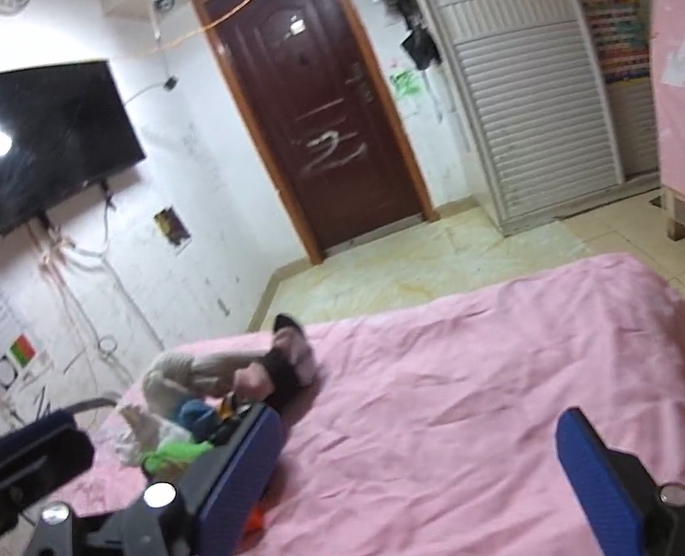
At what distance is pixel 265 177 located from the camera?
2.626 meters

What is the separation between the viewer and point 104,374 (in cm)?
118.7

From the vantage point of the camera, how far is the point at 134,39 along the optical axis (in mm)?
1878

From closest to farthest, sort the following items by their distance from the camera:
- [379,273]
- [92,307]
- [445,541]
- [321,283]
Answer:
1. [445,541]
2. [92,307]
3. [379,273]
4. [321,283]

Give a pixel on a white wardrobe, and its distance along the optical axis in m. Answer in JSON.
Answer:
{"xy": [530, 79], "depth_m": 1.658}

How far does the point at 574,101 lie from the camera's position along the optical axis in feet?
5.478

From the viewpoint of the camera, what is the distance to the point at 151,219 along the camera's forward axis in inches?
69.10

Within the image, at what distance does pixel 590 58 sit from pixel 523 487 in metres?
2.161

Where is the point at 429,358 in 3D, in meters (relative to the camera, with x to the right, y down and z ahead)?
(0.062, 0.058, 0.284)

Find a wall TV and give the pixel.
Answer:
[40, 138]

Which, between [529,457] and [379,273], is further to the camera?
[379,273]

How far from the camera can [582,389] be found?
188mm

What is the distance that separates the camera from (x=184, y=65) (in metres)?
2.295

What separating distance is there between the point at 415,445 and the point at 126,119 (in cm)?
191.5

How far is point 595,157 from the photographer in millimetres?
1782

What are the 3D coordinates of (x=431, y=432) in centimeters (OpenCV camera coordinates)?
(5.1, 9.2, 22.6)

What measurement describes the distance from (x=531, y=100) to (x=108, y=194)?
6.430ft

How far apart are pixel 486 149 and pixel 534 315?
1.805 meters

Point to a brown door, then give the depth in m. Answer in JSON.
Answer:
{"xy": [331, 118], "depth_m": 2.468}

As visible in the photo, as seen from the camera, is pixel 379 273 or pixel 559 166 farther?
pixel 379 273
